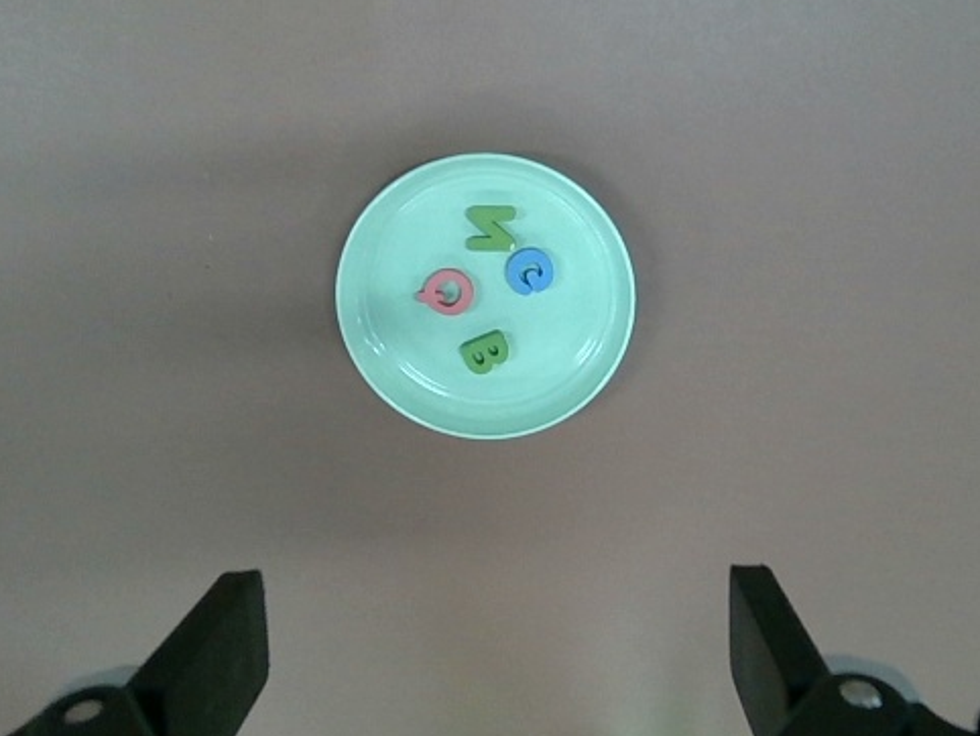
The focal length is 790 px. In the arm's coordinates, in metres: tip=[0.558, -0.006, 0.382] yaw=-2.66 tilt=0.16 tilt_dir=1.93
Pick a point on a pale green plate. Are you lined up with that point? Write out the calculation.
Pale green plate: at (381, 350)
Spot straight below the gripper: (537, 232)
Error right in the image ≈ -0.110 m
Error up in the image ≈ -0.080 m
Image right, in the arm's axes = (cos(yaw), sin(yaw)) = (cos(-2.66), sin(-2.66)) = (-0.886, -0.463)
Image up, in the arm's axes = (-sin(yaw), cos(yaw)) = (0.463, -0.886)
Move = error right × image right + error up × image up = -0.110 × (-0.886, -0.463) + (-0.080) × (0.463, -0.886) = (0.060, 0.122) m
Goal = tip + move = (0.558, -0.006) + (0.060, 0.122) = (0.618, 0.116) m
Distance to move = √(0.060² + 0.122²) = 0.136 m
Lined up (within 0.02 m)? 0.136 ≥ 0.02, so no
